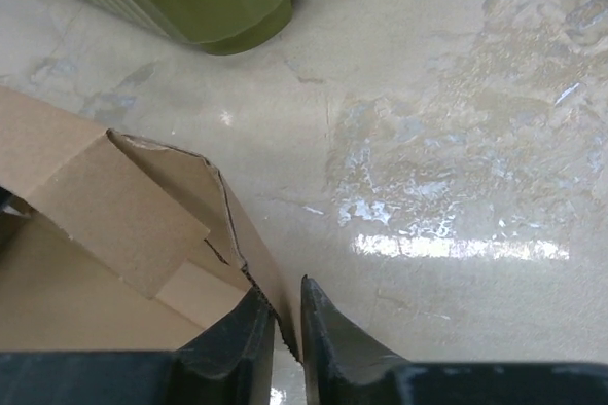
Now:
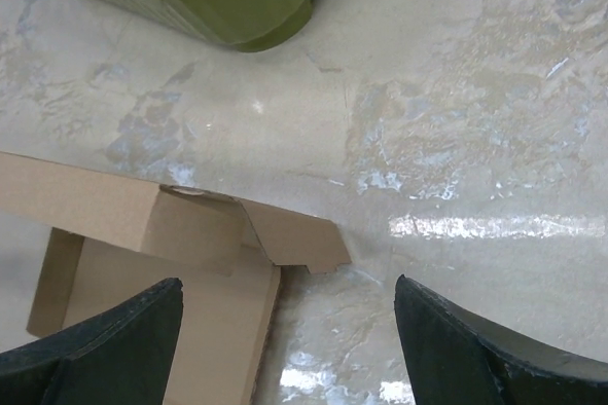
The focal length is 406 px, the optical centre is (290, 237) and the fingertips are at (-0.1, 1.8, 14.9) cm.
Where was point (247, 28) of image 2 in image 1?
[217, 26]
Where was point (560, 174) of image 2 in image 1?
[571, 213]
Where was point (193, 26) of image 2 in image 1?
[154, 20]
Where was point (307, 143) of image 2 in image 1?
[281, 163]
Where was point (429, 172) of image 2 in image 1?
[422, 203]
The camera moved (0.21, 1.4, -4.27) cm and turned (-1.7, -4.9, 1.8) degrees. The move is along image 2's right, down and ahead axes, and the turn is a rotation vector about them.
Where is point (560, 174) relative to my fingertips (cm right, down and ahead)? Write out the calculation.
Same point in image 1: (571, 213)
Lens distortion: small
Without the rotation = (571, 213) rotated by (1.7, 4.9, -1.8) degrees = (625, 189)
Parallax in x = 625 - 560 = 65 px
Pixels from centre = 625 - 290 = 335 px
Depth = (focal length * move right - pixels from centre * move ahead) / parallax = (406 * 0.21 - 335 * (-4.27)) / 65 = (85.26 - (-1430.45)) / 65 = 1515.71 / 65 = 23.3 cm
Right of the camera ~ 15.7 cm
Down from the camera ~ -3.7 cm
Offset = (right, down, depth) - fingertips = (15.7, -3.7, 23.3) - (-0.1, 1.8, 14.9) = (15.8, -5.5, 8.4) cm
Between the fingers? no
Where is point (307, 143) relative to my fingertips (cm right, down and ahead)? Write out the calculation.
Same point in image 1: (281, 163)
Lens distortion: small
Without the rotation = (281, 163) rotated by (1.7, 4.9, -1.8) degrees = (313, 150)
Parallax in y = 150 - 143 = 7 px, too small to triangulate
Estimated depth ~ 29.5 cm
Right of the camera = (x - centre x) * depth / focal length = (307 - 290) * 29.5 / 406 = 1.2 cm
Down from the camera = (y - centre y) * depth / focal length = (143 - 237) * 29.5 / 406 = -6.8 cm
Offset = (right, down, depth) - fingertips = (1.2, -6.8, 29.5) - (-0.1, 1.8, 14.9) = (1.3, -8.6, 14.6) cm
Between the fingers? no
